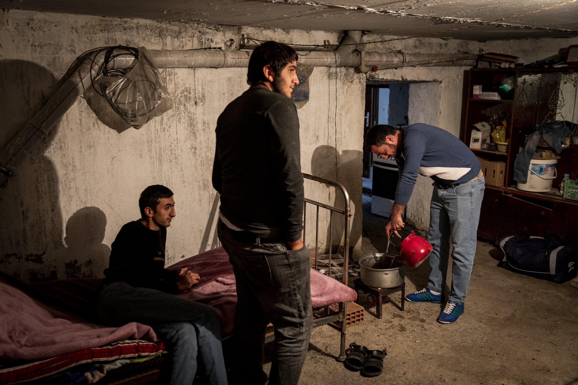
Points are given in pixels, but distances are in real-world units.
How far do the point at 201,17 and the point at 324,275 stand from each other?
220cm

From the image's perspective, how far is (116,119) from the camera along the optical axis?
3.56 meters

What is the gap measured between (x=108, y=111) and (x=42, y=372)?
2.13 metres

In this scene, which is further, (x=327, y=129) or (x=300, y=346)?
(x=327, y=129)

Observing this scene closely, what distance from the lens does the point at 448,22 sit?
3879 mm

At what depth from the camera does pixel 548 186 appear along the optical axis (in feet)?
16.3

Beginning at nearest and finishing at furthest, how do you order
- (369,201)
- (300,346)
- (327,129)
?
(300,346) → (327,129) → (369,201)

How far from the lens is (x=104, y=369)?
2117 millimetres

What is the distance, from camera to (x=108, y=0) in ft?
8.83

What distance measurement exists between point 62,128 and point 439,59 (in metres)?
4.07

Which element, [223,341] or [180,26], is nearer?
[223,341]

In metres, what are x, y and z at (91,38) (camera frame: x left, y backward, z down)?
(1.50, -3.33, -1.16)

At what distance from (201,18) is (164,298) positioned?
224 cm

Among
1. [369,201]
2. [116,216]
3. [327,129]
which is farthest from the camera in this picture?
[369,201]

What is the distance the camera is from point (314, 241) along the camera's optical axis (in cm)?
486

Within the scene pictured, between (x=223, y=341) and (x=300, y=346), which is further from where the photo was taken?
(x=223, y=341)

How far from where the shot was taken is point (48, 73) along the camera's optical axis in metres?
3.23

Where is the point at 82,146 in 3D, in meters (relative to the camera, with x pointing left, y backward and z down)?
(1.63, -3.47, -0.37)

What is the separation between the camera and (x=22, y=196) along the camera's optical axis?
10.9ft

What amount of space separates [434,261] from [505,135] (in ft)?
7.88

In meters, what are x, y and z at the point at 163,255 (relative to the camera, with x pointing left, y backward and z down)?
(0.82, -2.88, 0.41)

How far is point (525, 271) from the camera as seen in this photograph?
14.8 feet

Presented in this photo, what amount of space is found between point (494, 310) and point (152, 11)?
367 centimetres
